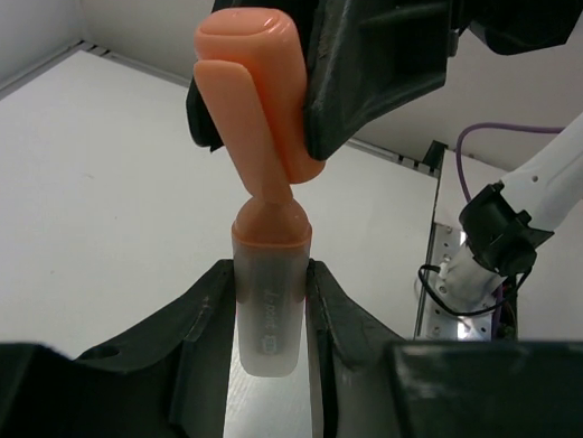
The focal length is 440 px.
Estimate depth: pixel (184, 127). Use cm. roughly 71.7 cm
Estimate depth: pixel (381, 127). Use cm. roughly 81.7 cm
Estimate depth: pixel (200, 251). Use cm. roughly 55.8 cm
Estimate depth: pixel (29, 91). Use cm. roughly 70.2 cm
Estimate depth: pixel (374, 9). Use cm. roughly 10.7 cm
Estimate depth: pixel (15, 275). Use cm. roughly 48.4 cm
What's the camera depth reading for pixel (533, 131), in cm? roughly 71.4 cm
